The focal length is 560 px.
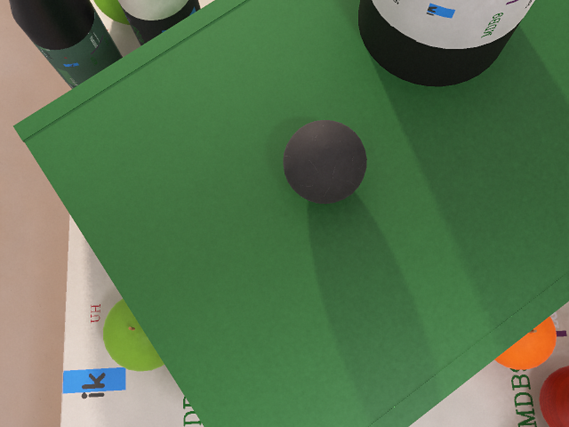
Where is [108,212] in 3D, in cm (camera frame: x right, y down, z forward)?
(-9.6, -0.1, 30.6)

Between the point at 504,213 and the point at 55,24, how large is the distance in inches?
14.26

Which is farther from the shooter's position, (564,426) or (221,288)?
(564,426)

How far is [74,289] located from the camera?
0.533 meters

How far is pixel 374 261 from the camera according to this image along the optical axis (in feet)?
0.969

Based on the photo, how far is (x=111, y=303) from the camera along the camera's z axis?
529 mm

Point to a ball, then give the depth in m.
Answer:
(324, 162), 0.266 m

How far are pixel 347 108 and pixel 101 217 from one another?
14.9 cm

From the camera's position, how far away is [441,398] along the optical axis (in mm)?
277

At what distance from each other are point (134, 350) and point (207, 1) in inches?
14.84

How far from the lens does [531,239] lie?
0.296m

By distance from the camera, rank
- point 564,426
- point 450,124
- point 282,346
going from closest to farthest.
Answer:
point 282,346
point 450,124
point 564,426

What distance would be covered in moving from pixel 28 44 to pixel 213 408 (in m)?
0.843

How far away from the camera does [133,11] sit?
46.1 centimetres

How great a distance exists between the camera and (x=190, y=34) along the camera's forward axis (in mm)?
332

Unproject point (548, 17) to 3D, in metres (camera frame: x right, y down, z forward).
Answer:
(0.155, -0.115, 0.330)

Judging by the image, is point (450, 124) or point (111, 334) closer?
point (450, 124)

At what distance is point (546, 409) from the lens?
463 millimetres
